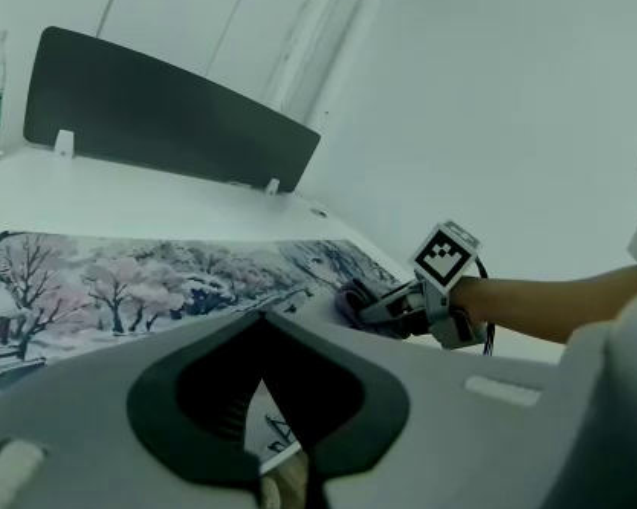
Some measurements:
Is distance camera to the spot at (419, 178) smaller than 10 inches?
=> no
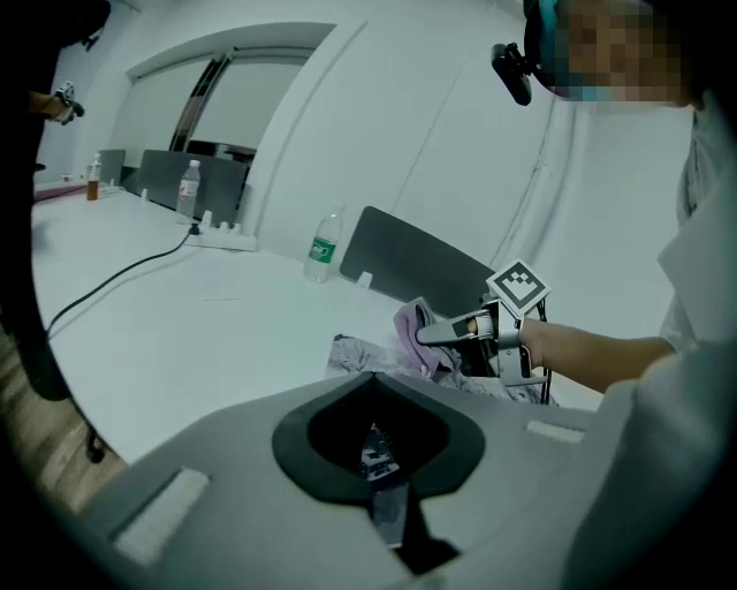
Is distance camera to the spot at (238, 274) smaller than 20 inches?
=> yes
